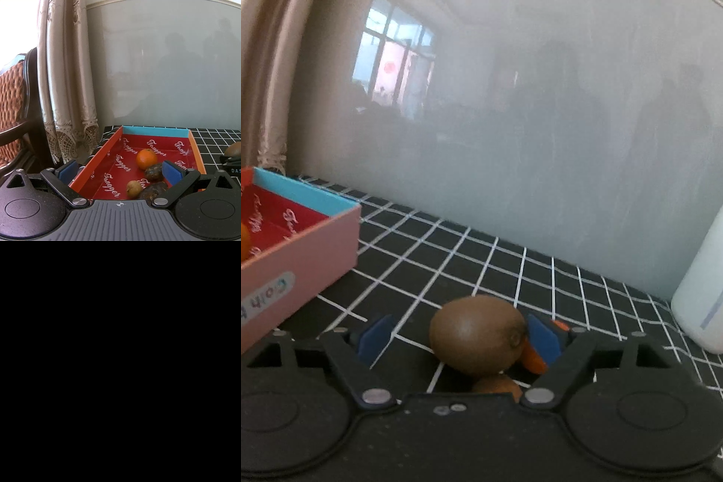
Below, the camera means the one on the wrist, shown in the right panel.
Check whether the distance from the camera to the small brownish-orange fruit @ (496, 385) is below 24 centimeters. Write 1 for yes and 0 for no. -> 1
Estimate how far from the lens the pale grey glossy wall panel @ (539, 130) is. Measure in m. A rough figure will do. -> about 0.35 meters
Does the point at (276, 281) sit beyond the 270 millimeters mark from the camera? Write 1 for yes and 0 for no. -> 0
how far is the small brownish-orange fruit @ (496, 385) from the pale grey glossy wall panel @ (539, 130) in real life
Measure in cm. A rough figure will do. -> about 32 centimeters
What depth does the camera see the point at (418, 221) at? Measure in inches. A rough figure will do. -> about 14 inches
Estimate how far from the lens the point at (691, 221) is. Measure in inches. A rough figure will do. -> about 13 inches
